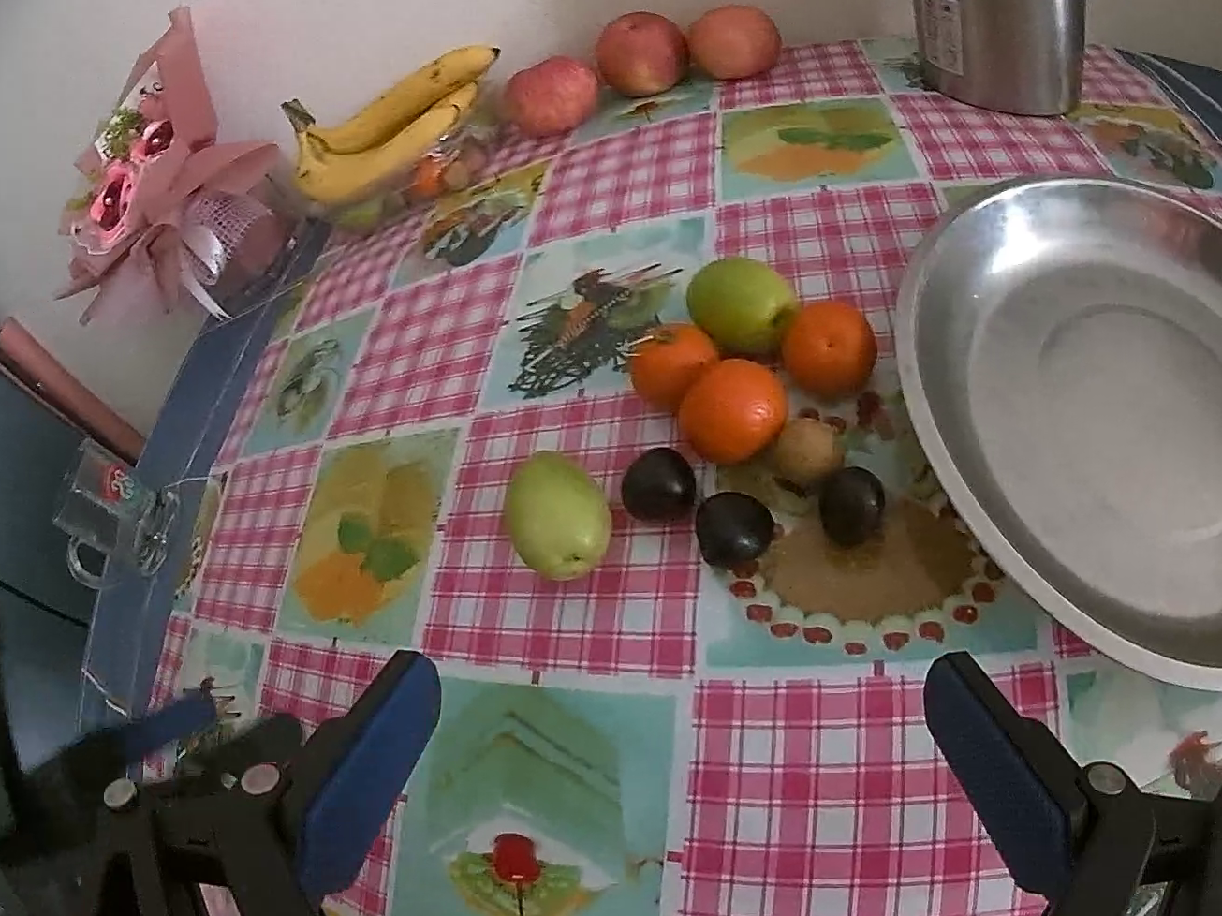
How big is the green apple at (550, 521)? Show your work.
True span ≈ 3.8 cm
Endpoints: (518, 554), (592, 480)
Span in pixels = √((592 − 518)² + (554 − 480)²) = 105 px
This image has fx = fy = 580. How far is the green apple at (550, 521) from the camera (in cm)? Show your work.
Depth = focal length × true span ÷ span in pixels = 580 × 3.8 ÷ 105 = 21.0 cm
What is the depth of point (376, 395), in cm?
31.9
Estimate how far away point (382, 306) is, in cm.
36.6
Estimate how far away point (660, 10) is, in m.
0.370
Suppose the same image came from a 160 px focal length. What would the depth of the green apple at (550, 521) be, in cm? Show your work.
Depth = focal length × true span ÷ span in pixels = 160 × 3.8 ÷ 105 = 5.8 cm
